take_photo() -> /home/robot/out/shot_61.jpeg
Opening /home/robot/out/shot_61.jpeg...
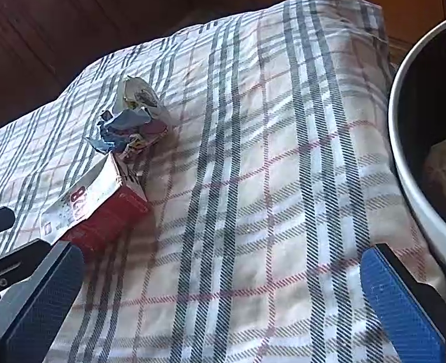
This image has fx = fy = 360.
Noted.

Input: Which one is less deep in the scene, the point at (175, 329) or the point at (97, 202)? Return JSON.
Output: {"result": "point at (175, 329)"}
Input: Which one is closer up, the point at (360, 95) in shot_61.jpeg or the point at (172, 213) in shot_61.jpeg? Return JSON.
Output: {"result": "point at (360, 95) in shot_61.jpeg"}
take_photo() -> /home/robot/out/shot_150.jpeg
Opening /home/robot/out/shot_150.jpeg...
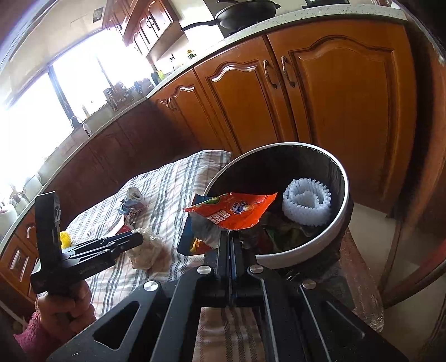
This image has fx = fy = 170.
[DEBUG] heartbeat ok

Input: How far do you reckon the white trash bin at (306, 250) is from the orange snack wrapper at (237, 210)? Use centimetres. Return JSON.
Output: {"result_cm": 7.5}
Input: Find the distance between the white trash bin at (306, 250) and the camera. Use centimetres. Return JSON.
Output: {"result_cm": 13.8}
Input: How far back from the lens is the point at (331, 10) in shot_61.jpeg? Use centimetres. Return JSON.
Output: {"result_cm": 29.7}
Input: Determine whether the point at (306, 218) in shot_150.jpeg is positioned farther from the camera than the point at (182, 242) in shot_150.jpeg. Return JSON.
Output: {"result": true}
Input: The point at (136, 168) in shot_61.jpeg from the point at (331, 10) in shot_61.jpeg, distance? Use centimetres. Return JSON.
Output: {"result_cm": 22.6}
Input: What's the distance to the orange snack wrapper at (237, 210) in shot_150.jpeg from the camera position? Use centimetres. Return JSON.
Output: {"result_cm": 14.3}
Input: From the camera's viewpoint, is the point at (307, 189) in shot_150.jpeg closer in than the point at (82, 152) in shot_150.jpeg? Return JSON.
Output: {"result": true}
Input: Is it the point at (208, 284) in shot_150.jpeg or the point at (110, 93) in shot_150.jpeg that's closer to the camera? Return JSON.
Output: {"result": "point at (208, 284) in shot_150.jpeg"}
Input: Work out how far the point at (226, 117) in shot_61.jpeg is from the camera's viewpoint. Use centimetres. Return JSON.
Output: {"result_cm": 26.9}
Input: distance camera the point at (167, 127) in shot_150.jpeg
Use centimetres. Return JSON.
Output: {"result_cm": 146.5}
